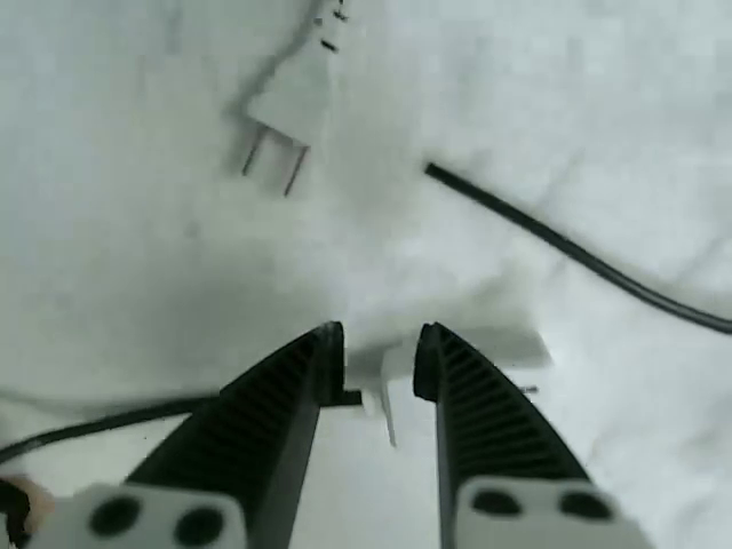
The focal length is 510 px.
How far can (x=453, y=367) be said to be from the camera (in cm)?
11.5

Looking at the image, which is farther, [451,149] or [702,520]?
[702,520]

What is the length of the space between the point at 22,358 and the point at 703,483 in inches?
9.13

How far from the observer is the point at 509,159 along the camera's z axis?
14.4cm

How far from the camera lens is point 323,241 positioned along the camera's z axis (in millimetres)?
154

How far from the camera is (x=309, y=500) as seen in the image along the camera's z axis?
184mm

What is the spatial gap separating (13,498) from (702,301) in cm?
24.1

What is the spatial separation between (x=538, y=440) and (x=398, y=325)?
0.245ft

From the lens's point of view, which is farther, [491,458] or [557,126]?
[557,126]

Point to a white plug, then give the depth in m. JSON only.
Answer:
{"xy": [383, 379], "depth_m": 0.164}

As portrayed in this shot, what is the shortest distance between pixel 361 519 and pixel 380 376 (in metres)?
0.058

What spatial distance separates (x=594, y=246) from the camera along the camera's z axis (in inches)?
5.94

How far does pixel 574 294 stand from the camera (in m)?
0.156

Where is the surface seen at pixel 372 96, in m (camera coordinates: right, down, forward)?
(-0.001, -0.048, 0.140)

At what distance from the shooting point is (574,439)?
6.75 inches

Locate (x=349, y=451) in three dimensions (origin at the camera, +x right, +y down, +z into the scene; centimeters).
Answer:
(-0.9, 6.0, 17.7)

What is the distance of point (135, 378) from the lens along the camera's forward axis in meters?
0.171

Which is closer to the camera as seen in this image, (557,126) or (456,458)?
(456,458)
